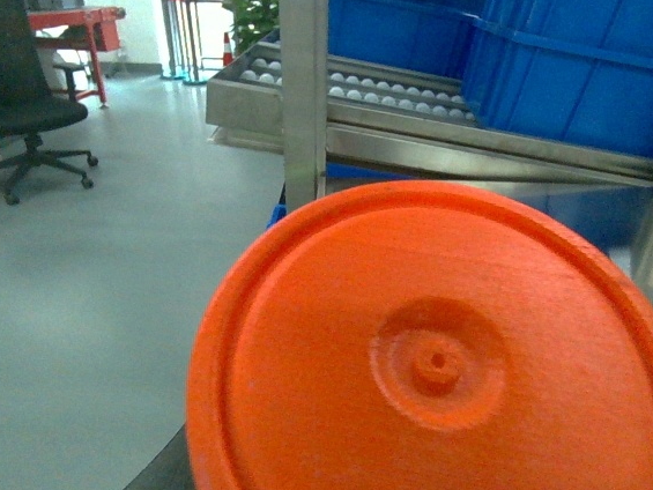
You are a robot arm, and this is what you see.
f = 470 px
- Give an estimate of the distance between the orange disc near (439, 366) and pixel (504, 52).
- 84.5 cm.
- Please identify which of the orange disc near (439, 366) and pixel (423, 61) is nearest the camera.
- The orange disc near (439, 366).
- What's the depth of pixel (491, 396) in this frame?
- 7.2 cm.
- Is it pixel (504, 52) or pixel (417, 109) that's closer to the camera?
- Pixel (504, 52).
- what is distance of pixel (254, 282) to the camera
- 8.2 cm.
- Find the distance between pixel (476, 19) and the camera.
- 100.9 cm.
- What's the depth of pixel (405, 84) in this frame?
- 114.6 cm.
